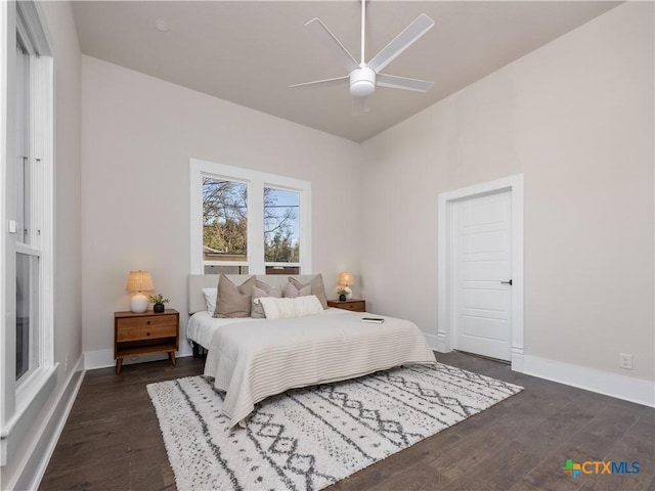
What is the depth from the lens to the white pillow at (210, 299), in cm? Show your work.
Edge pixels: (208, 287), (211, 314)
Actual size across the line of sight ≈ 31.5 cm
Apparent size = √((211 − 208)² + (314 − 287)²) = 27 px
Focal length ≈ 340 px
Depth = focal length × actual size ÷ apparent size = 340 × 31.5 ÷ 27 = 396.7 cm
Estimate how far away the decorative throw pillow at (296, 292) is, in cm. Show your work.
Edge pixels: (282, 289), (311, 293)
Actual size across the line of sight ≈ 36.0 cm
Apparent size = √((311 − 282)² + (293 − 289)²) = 29 px
Depth = focal length × actual size ÷ apparent size = 340 × 36.0 ÷ 29 = 422.1 cm
